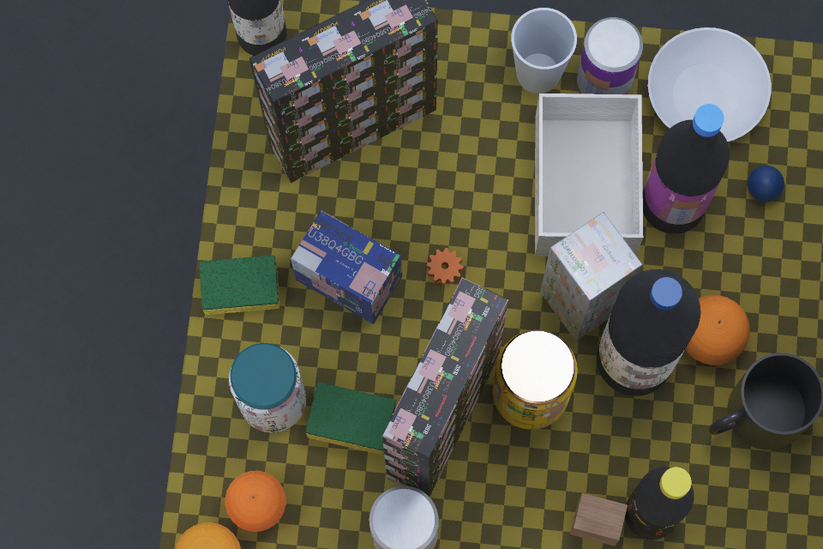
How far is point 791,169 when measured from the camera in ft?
7.636

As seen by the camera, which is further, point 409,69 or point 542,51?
point 542,51

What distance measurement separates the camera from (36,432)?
286.4cm

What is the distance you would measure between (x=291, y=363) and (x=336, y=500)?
19.5 cm

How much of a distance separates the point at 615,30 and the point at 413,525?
0.602m

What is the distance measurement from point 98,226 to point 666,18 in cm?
91.2

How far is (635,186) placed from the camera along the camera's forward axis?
2.272 m

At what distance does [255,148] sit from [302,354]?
0.254m

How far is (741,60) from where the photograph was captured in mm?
2343

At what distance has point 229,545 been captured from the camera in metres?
2.161

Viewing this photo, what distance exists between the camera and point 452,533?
2.222m

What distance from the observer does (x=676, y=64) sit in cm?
234.9

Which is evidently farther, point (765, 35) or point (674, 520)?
point (765, 35)

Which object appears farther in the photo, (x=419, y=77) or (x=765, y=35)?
(x=765, y=35)

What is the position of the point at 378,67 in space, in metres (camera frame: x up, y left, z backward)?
(0.221, 0.035, -2.116)

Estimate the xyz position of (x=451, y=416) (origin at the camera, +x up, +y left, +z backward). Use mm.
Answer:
(-142, -40, -1985)

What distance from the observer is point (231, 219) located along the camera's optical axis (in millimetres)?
2316

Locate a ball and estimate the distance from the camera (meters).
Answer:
(765,184), 2.280 meters

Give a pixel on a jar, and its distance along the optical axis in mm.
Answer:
(534, 379), 2119 mm
